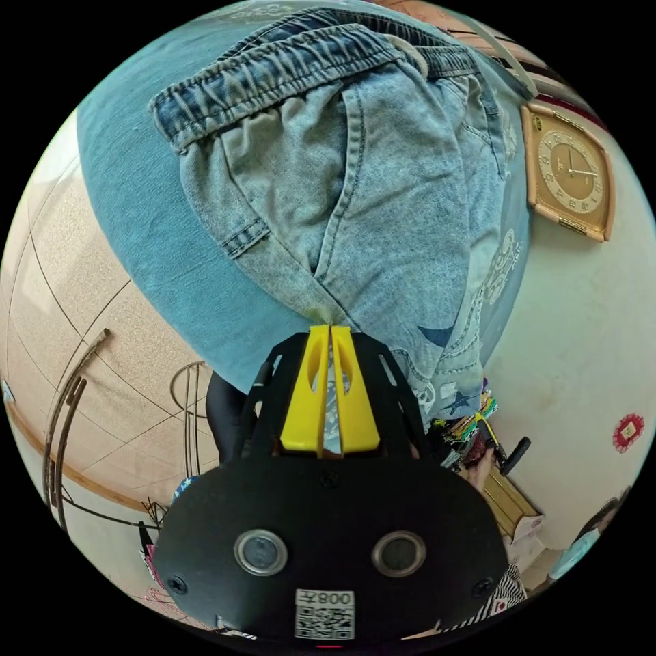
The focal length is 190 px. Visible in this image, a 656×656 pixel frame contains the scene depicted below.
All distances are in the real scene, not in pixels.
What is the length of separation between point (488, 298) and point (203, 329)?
734 mm

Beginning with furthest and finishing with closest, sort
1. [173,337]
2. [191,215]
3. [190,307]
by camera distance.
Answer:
[173,337], [190,307], [191,215]

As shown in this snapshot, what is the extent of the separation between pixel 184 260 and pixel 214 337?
93mm

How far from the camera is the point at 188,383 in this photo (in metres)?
0.867

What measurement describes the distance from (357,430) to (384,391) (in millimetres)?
23

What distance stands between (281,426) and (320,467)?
2.3cm

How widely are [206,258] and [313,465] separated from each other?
17.5 cm

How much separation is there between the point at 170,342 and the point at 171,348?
0.042 meters

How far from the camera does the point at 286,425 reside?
0.067 meters

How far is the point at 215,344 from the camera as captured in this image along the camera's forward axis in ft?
0.660

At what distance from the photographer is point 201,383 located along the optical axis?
0.925 metres

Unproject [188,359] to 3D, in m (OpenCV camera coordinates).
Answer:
(-0.727, 0.133, 0.817)

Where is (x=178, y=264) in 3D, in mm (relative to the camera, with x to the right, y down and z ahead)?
(-136, -62, 133)

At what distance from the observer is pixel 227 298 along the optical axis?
0.173 m

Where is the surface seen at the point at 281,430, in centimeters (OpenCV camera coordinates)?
(-1.8, 3.6, 6.5)

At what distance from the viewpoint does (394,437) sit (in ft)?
0.205

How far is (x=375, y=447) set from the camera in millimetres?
61

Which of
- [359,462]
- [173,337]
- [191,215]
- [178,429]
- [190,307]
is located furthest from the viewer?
[178,429]

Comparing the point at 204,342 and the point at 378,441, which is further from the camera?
the point at 204,342

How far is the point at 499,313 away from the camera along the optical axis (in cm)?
63.4

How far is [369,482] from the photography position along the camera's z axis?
4.6 cm

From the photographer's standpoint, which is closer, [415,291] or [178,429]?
[415,291]

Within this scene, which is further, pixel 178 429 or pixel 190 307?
pixel 178 429
